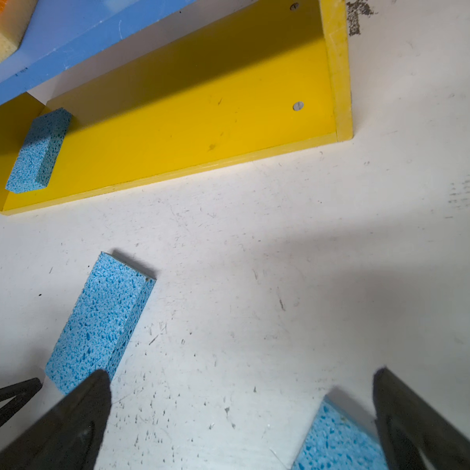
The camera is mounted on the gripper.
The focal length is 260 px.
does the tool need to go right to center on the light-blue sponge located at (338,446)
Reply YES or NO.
YES
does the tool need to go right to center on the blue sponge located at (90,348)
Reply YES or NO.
NO
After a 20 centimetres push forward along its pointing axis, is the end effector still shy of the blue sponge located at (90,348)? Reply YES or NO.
NO
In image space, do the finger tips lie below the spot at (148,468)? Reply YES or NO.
NO.
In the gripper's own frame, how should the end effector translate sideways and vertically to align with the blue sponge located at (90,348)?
Go 14.3 centimetres to the left and 11.4 centimetres down.
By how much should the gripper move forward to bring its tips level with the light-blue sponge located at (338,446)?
That'd be 2.1 centimetres.
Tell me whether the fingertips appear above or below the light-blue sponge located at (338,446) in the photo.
In the photo, the fingertips are above the light-blue sponge located at (338,446).
